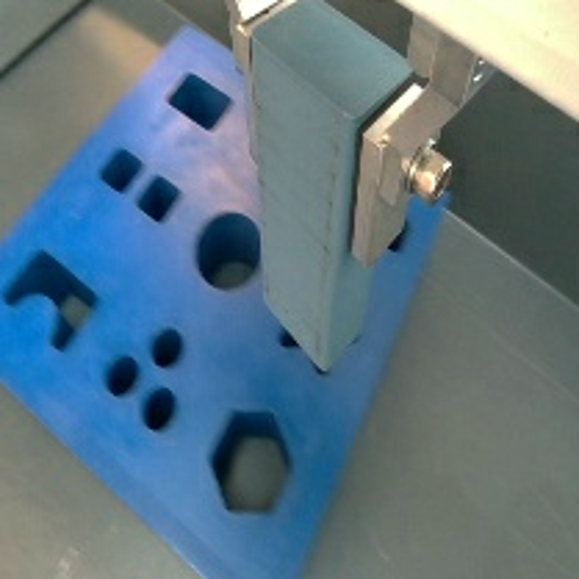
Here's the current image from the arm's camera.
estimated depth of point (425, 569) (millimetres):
261
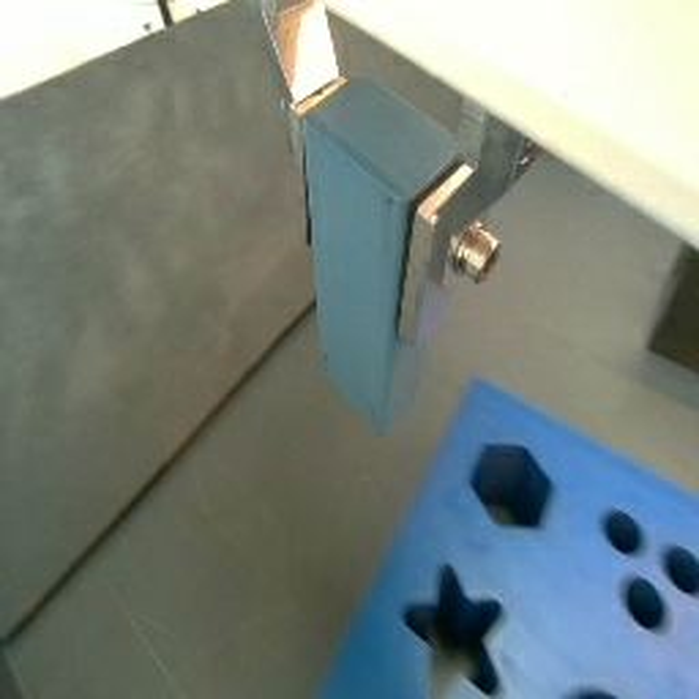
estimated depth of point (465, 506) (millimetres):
225
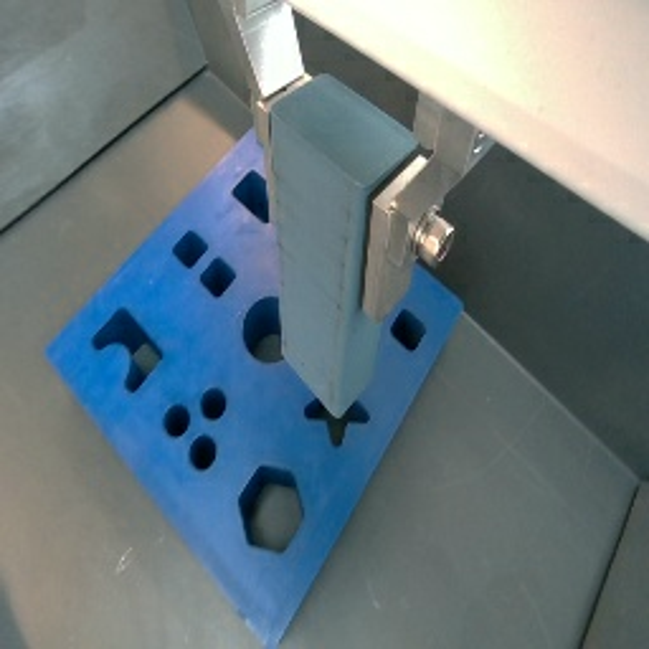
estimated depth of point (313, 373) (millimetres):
186
